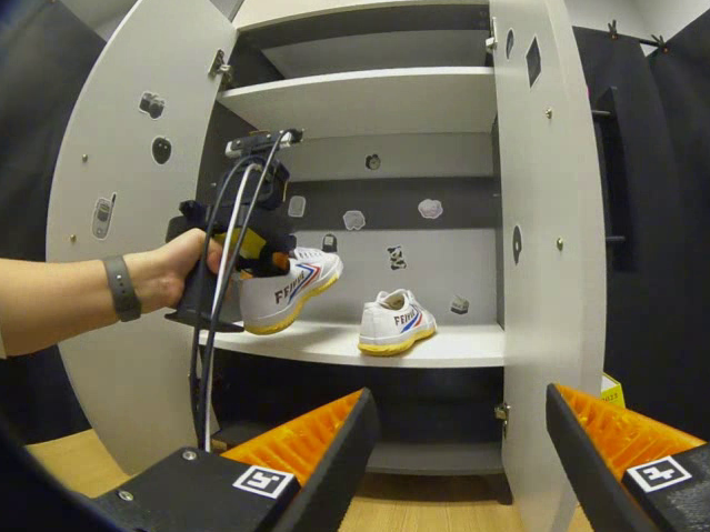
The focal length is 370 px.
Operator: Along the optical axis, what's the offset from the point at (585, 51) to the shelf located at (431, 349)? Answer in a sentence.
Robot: Depth difference is -24.3 centimetres.
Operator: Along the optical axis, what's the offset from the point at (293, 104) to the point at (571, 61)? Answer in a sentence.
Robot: Depth difference is -43.4 centimetres.
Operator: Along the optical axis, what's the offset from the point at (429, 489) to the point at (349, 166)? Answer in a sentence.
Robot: Depth difference is 23.3 centimetres.
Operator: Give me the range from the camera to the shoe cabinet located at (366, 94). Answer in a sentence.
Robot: Its depth is about 53.8 centimetres.
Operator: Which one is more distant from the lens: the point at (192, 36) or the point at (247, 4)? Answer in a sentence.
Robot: The point at (247, 4) is the more distant one.
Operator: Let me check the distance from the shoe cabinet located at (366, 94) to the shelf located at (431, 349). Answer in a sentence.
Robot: It comes to 47.7 centimetres.
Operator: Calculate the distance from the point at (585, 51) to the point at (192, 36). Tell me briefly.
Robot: Approximately 110.6 centimetres.
